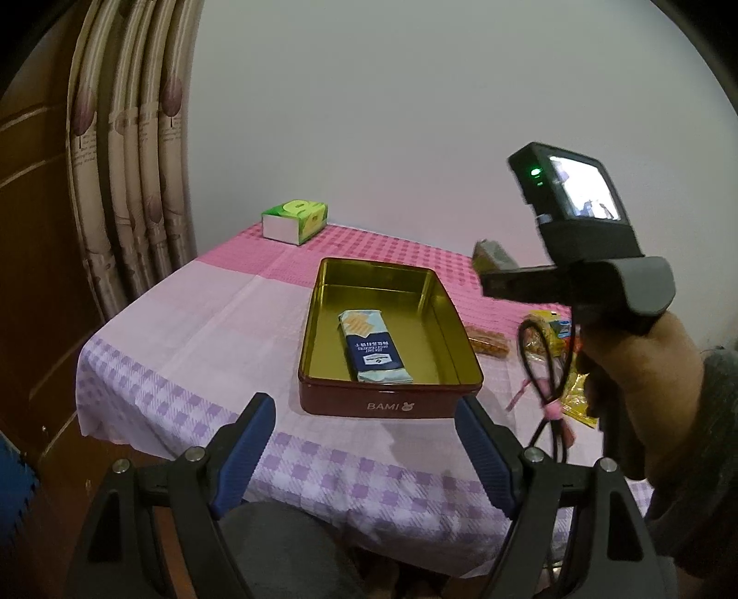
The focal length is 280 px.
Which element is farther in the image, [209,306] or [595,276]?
[209,306]

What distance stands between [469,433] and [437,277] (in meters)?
0.348

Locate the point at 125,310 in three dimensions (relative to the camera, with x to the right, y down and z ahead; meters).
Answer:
(-0.382, -0.012, 0.333)

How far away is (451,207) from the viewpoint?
0.600m

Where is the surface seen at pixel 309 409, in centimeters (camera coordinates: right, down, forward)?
(-5.4, 8.8, 26.0)

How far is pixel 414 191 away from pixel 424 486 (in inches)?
23.32

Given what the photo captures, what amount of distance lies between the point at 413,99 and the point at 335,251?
15.46 inches

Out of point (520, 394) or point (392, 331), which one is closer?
point (520, 394)

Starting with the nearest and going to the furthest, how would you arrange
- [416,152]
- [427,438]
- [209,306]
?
1. [427,438]
2. [209,306]
3. [416,152]

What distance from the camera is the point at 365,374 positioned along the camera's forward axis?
0.962 ft

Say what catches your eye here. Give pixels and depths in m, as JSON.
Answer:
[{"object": "tin", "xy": [388, 406], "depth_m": 0.259}, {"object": "tissue box", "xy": [295, 220], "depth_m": 0.537}, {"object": "cracker pack", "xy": [374, 350], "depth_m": 0.322}]

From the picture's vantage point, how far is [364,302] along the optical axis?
0.427 m

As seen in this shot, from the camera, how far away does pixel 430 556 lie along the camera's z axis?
0.194m

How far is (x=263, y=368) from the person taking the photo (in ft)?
0.987

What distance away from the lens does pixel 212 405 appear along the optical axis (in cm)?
25.0

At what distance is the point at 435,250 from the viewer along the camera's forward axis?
64.3 centimetres

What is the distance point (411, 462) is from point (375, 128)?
25.26 inches

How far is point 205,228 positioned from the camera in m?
0.810
